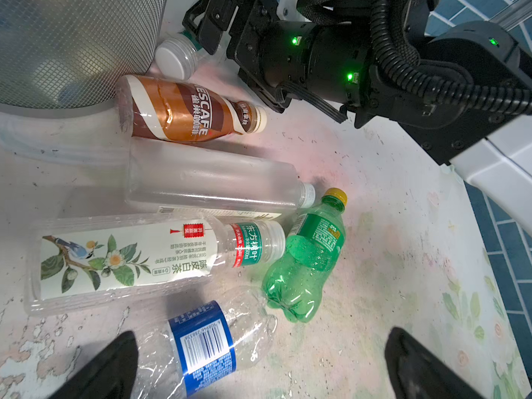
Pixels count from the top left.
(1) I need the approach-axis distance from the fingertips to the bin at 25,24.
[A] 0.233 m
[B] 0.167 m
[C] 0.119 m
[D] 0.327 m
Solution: [C] 0.119 m
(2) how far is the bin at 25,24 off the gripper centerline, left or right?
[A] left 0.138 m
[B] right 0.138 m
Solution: [A] left 0.138 m
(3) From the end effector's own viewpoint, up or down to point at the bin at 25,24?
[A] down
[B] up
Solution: [B] up
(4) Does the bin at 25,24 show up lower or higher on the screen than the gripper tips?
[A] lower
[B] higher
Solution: [B] higher
